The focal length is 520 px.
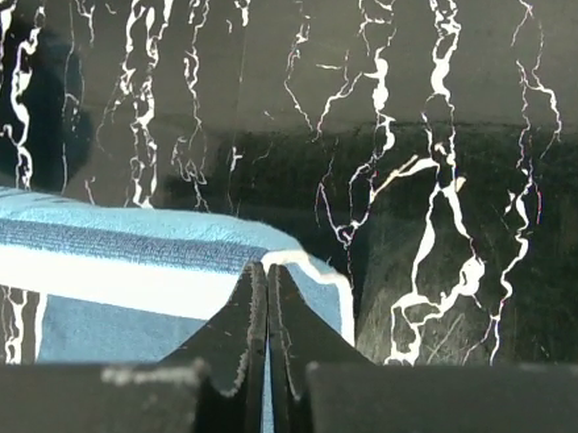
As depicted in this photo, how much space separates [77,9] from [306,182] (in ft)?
0.796

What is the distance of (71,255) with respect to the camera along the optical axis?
0.185 meters

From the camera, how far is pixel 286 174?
12.58 inches

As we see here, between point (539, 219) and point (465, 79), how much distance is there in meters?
0.082

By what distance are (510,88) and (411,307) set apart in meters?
0.126

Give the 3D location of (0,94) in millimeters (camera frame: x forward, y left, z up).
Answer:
(437, 251, 107)

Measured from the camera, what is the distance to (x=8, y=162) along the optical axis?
433mm

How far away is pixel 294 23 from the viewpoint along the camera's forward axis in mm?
317

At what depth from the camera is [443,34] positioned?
0.279 metres

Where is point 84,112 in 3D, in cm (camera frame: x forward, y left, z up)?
(39.4, 15.9, 8.1)

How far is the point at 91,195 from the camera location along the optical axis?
15.35 inches

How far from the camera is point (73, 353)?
1.291 ft

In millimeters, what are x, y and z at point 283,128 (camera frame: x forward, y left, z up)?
(320, 3, 55)

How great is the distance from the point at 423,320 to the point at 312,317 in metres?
0.200

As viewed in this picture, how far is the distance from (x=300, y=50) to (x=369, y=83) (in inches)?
1.96

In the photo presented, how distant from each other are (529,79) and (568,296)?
110 mm

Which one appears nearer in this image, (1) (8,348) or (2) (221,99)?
(2) (221,99)

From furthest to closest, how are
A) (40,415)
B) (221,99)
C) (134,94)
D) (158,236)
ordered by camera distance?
(134,94) > (221,99) > (158,236) > (40,415)

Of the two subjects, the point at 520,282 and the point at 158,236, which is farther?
the point at 520,282

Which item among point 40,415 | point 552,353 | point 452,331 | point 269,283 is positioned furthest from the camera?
point 452,331

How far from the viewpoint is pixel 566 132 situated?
255 mm

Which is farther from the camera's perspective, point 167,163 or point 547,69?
point 167,163

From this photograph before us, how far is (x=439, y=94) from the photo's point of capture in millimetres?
280
